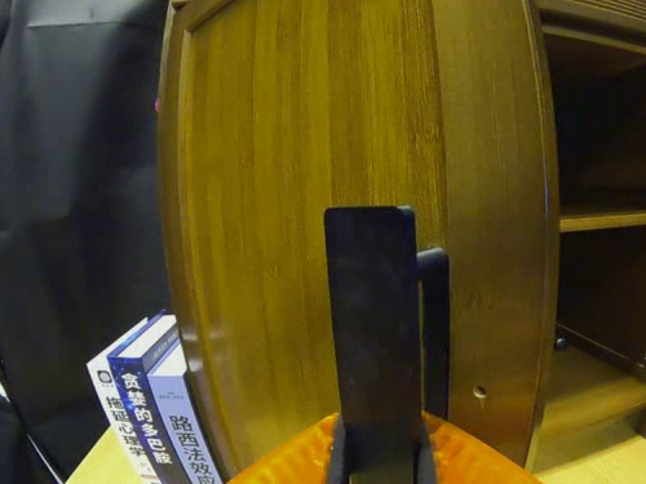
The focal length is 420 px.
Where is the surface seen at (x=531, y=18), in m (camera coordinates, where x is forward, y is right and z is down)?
(0.094, 0.059, -0.075)

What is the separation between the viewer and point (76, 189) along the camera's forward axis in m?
0.564

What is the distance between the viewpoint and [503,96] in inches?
4.14

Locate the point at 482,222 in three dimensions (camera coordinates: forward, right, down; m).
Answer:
(0.117, 0.047, -0.006)

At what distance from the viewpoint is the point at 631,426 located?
0.442 metres

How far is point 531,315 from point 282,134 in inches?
5.40

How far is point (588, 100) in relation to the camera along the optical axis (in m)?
0.494

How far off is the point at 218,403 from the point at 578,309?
1.993 ft

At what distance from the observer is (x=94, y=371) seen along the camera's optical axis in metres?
0.339

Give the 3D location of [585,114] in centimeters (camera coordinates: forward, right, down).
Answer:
(50.6, 39.3, -22.2)

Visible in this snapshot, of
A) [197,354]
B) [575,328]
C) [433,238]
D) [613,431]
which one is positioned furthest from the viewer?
[575,328]

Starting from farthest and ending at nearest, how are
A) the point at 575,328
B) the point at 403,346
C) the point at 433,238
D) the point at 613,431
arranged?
the point at 575,328 > the point at 613,431 > the point at 433,238 > the point at 403,346

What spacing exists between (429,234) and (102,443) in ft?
2.245

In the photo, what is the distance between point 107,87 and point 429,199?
0.644 meters

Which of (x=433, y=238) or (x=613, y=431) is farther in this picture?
(x=613, y=431)

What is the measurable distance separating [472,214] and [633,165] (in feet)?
1.587

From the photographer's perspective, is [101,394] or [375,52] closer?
[375,52]

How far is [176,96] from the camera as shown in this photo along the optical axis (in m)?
0.274

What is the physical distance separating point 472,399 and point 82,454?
0.782 m

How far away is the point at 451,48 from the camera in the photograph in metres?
0.115

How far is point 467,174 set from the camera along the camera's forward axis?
119 millimetres

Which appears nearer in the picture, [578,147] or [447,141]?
[447,141]

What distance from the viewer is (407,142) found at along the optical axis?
13.6 centimetres
